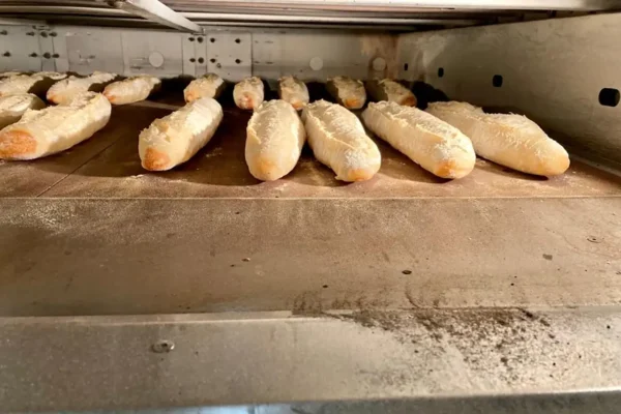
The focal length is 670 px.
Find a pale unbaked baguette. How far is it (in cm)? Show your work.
Position in the image: (505, 139)
Opposite edges: (430, 104), (568, 167)
Span in the image = √((568 - 430)² + (167 - 104)²) = 152 px
True span ≈ 22.0 cm
Distance from the camera = focal length · true span / span in the image = 670 · 22.0 / 152 = 97.0 cm
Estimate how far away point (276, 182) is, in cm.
90.8
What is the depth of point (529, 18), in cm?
117.1
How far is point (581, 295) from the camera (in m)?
0.649
